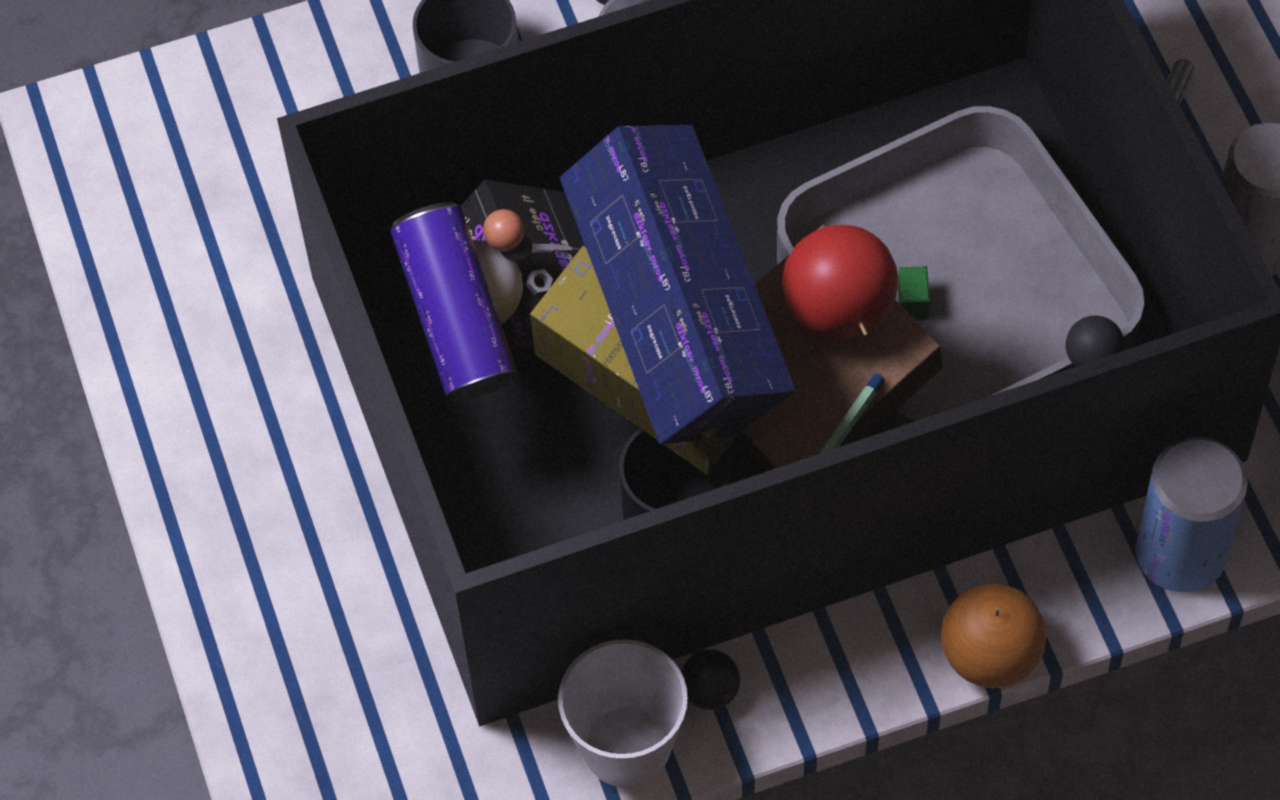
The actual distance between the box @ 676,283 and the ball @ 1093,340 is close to 0.35 m.
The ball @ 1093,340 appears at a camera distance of 2.40 m.
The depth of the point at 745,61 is 2.49 m.
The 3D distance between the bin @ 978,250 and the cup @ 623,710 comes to 0.47 m.
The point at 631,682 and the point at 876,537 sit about 0.20 m from each other.
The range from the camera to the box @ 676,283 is 2.23 m.
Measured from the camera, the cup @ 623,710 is 2.37 m away.
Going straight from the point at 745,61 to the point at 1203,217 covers 0.37 m.
